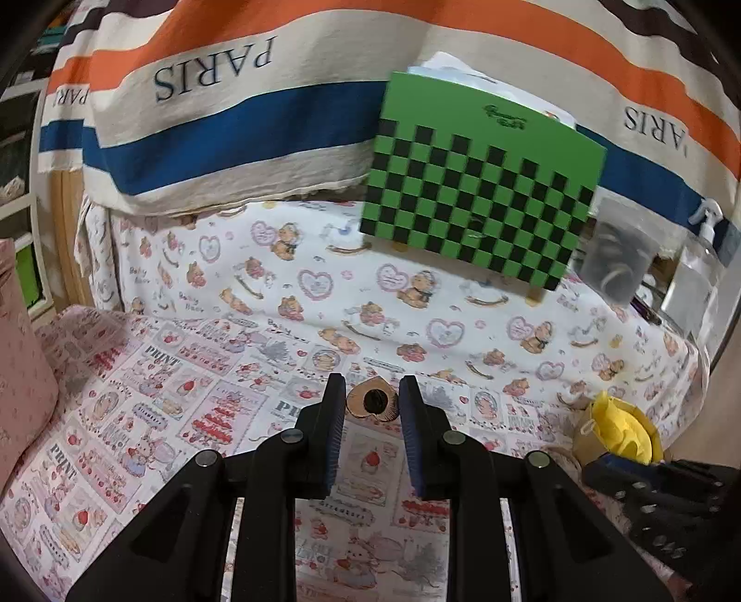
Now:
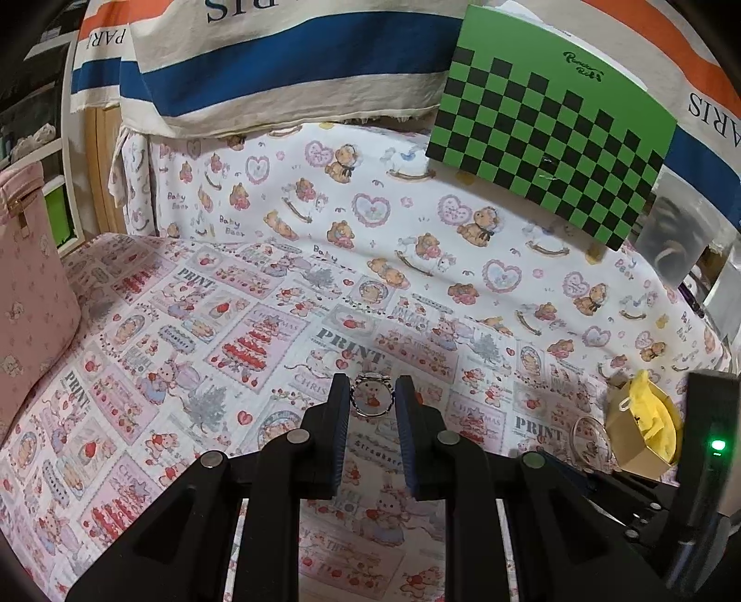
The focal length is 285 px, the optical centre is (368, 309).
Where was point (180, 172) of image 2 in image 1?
[140, 246]
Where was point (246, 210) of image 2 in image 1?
[202, 288]
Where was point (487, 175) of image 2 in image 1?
[418, 243]
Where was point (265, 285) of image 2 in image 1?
[225, 362]
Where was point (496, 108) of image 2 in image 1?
[421, 176]
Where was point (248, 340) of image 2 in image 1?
[215, 416]
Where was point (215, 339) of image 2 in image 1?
[184, 415]
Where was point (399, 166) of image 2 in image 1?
[337, 241]
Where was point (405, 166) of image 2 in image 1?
[342, 241]
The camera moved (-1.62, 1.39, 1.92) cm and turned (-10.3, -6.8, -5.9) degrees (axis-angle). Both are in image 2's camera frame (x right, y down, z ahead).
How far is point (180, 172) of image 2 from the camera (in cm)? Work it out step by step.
Match in image 1: (140, 246)
Lens distortion: too large to triangulate
Depth by eye ≈ 30.7 cm
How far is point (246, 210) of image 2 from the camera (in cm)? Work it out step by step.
Match in image 1: (202, 288)
Lens distortion: too large to triangulate
Depth by eye ≈ 29.3 cm
